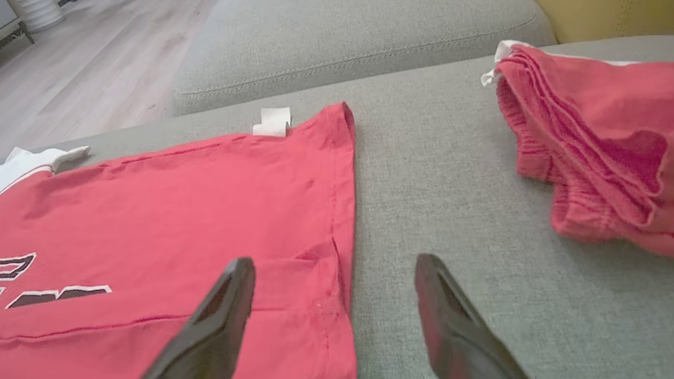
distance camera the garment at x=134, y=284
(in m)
~0.22 m
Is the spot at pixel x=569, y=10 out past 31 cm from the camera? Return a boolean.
True
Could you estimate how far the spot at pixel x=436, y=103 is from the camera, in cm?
~33 cm
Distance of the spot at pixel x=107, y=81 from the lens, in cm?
~171 cm
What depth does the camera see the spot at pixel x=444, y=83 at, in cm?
~36 cm
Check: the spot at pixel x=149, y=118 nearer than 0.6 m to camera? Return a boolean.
False
